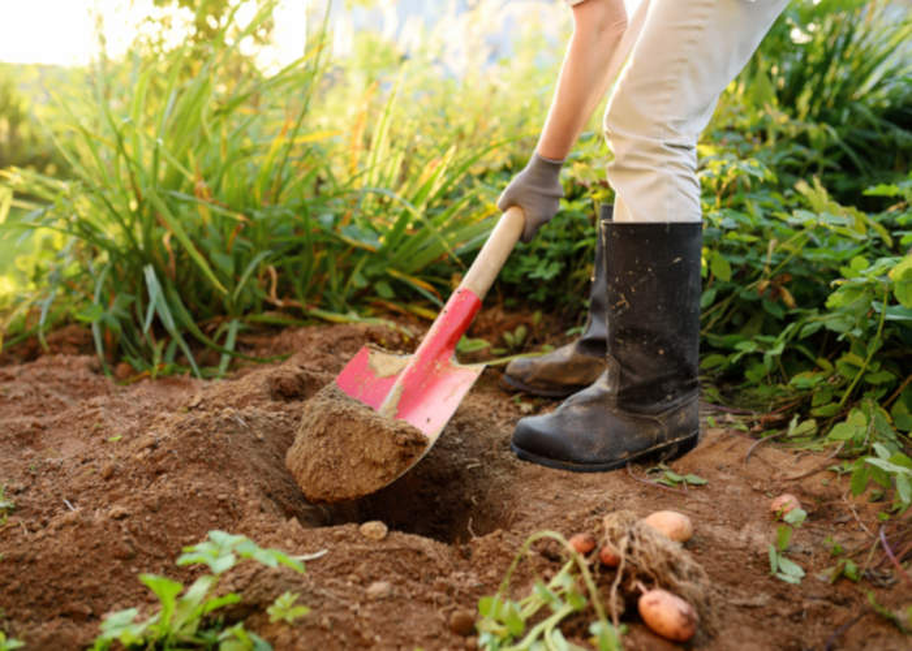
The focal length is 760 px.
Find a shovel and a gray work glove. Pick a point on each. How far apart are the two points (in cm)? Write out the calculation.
Shovel: pixel (435, 356), depth ≈ 119.3 cm
Gray work glove: pixel (534, 193), depth ≈ 125.1 cm
Offset in the image plane ≈ 31.0 cm
Depth offset = 125.1 - 119.3 = 5.8 cm
Total distance = √(offset in the image plane² + depth offset²) = √(31.0² + 5.8²) = 31.5 cm
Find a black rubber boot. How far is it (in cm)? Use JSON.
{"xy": [635, 361], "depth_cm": 114.8}
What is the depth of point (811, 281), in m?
1.434
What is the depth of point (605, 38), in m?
1.120
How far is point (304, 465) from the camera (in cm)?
105.1
